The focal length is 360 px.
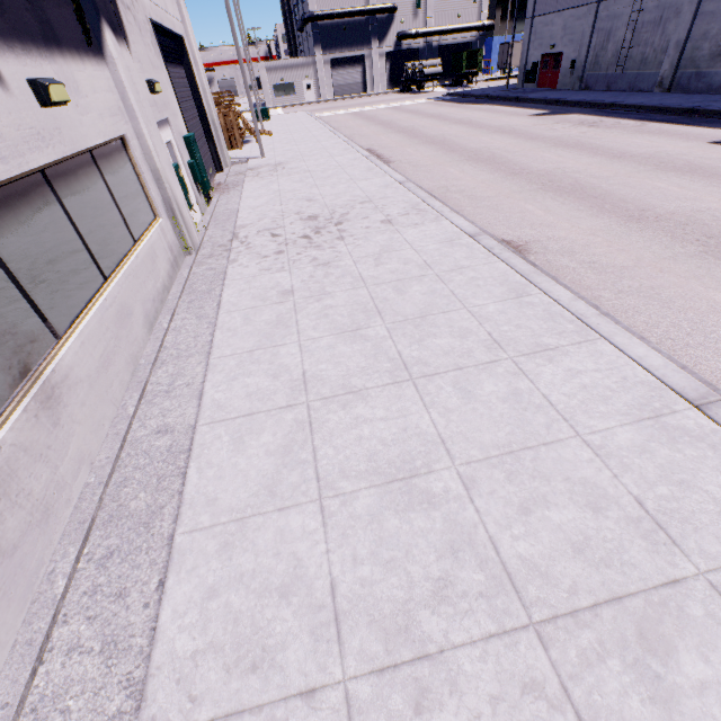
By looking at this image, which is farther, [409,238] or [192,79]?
[192,79]

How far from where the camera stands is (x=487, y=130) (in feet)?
62.8

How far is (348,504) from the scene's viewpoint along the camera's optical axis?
10.2ft

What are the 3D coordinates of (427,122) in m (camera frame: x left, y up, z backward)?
(-4.45, 15.80, -23.91)

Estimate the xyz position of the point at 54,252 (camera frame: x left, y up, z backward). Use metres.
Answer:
(3.49, 1.23, -4.12)

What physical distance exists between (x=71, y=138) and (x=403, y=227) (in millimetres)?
5962

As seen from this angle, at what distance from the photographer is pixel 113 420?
4.34 meters

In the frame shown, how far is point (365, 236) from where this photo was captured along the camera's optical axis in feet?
26.5

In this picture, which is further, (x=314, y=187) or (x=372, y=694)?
(x=314, y=187)

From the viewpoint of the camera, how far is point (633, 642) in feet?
7.31

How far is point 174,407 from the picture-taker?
14.8 ft

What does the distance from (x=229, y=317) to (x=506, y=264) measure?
4.82 m

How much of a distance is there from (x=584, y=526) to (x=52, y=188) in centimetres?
650

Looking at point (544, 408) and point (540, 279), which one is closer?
point (544, 408)

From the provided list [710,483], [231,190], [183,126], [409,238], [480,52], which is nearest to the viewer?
[710,483]

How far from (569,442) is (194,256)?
829 cm

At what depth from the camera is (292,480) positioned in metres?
3.36

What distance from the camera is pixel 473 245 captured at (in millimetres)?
7117

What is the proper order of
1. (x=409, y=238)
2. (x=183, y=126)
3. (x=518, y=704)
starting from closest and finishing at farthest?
(x=518, y=704) < (x=409, y=238) < (x=183, y=126)

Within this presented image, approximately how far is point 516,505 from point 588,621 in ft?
2.72

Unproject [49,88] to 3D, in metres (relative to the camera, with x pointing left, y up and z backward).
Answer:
(3.59, 3.13, -4.15)

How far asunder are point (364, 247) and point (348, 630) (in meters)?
6.64

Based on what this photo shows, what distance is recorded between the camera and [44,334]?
3.71 m
